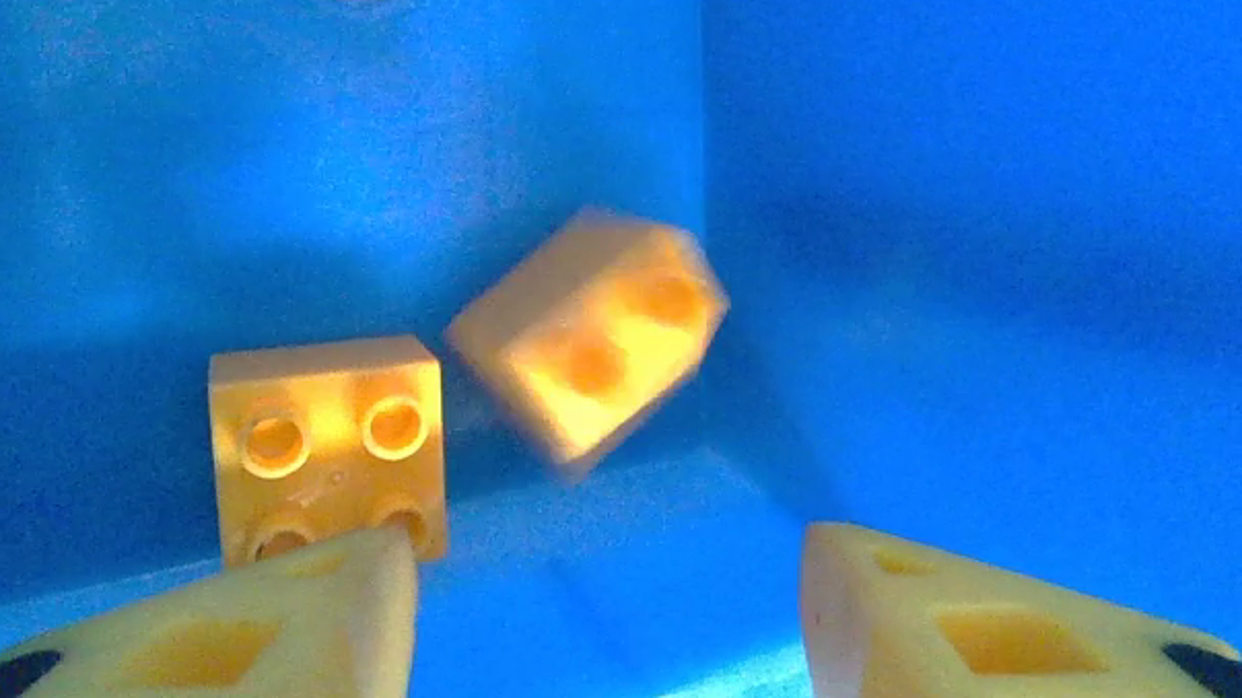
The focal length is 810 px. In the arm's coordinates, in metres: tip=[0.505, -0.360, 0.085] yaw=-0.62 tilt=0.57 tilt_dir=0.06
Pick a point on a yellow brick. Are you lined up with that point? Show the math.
Yellow brick: pixel (324, 429)
Going straight down, the gripper lands at: (463, 437)
Offset right in the picture ≈ -0.026 m
Offset up in the picture ≈ 0.010 m
Picture right, in the arm's axes = (cos(yaw), sin(yaw)) = (cos(-0.62), sin(-0.62)) = (0.814, -0.581)
Picture up, in the arm's axes = (-sin(yaw), cos(yaw)) = (0.581, 0.814)
Move = offset right × picture right + offset up × picture up = -0.026 × (0.814, -0.581) + 0.010 × (0.581, 0.814) = (-0.015, 0.023) m
New position = tip + move = (0.505, -0.360) + (-0.015, 0.023) = (0.490, -0.337) m
Length of the move = √((-0.015)² + 0.023²) = 0.027 m
Lined up (within 0.02 m)? 0.027 ≥ 0.02, so no
